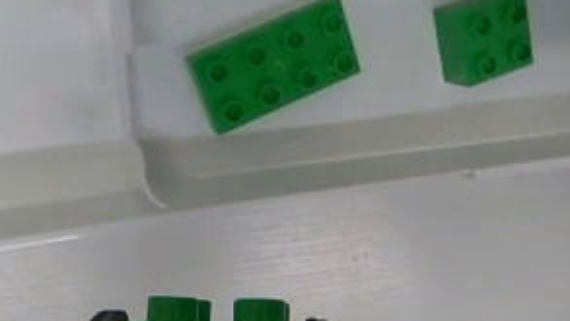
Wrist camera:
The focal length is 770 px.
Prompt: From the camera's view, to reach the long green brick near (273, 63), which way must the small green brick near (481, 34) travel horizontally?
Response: left

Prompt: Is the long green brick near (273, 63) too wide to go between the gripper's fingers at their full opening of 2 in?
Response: Nope

